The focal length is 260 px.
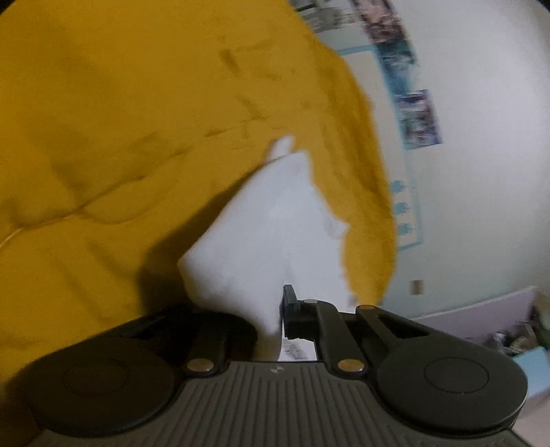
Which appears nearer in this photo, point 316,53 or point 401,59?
point 316,53

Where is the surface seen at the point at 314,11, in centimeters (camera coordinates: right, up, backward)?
(25.8, 151.3, -129.8)

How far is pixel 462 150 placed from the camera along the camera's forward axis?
60.30 inches

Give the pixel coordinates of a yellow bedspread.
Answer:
(120,138)

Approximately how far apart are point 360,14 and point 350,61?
0.444 metres

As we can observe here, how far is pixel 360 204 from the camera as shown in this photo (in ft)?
4.368

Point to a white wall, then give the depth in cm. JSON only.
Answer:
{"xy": [481, 103], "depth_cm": 133.8}

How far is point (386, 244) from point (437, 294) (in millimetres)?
996

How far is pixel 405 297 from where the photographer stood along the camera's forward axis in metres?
2.085

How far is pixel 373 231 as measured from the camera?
1445 millimetres

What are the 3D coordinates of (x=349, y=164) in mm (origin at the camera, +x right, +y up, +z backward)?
(366, 330, -1248)

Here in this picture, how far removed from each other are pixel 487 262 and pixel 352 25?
226.3 centimetres

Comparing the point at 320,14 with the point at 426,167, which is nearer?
the point at 320,14

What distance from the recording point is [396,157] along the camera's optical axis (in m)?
1.707

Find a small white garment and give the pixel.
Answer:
(261, 234)

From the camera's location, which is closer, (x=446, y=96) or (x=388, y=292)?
(x=446, y=96)

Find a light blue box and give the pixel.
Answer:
(536, 371)

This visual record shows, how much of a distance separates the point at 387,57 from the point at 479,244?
168.8 cm

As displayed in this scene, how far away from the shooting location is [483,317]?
150.6 centimetres

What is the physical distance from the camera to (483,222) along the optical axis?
5.352 feet

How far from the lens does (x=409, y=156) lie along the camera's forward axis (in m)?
1.687
